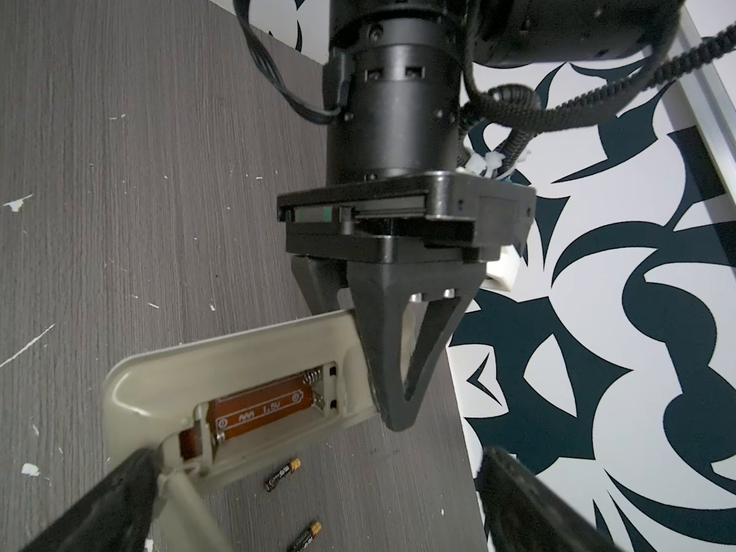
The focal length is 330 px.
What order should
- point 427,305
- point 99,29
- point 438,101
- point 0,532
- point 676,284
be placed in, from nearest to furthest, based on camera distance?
point 438,101 → point 427,305 → point 0,532 → point 99,29 → point 676,284

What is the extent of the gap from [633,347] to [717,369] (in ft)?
0.252

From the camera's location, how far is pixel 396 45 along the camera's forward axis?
12.3 cm

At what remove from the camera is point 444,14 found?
126 mm

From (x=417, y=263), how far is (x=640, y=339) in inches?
21.31

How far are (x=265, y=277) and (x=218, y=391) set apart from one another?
0.307 m

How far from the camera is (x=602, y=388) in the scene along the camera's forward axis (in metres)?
0.547

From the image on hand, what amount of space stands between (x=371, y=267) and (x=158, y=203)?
0.304 metres

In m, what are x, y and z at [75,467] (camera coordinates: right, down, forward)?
(-0.223, 0.137, 0.226)

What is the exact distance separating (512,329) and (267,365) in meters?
0.585

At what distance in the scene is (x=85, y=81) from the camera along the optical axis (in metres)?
0.295

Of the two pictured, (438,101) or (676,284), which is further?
(676,284)

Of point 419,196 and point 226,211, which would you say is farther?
point 226,211

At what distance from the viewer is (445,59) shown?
5.12 inches

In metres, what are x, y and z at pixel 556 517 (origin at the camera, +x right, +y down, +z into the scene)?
(0.037, 0.045, 0.073)

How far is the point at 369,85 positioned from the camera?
126mm

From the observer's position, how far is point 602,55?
14.7 cm

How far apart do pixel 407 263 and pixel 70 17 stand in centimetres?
43.6

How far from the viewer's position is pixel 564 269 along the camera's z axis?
583mm

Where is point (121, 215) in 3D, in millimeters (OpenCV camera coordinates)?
(-238, -55, 291)

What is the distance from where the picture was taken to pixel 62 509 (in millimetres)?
215

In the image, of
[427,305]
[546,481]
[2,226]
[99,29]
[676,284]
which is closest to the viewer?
[427,305]

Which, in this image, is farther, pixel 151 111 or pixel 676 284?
pixel 676 284
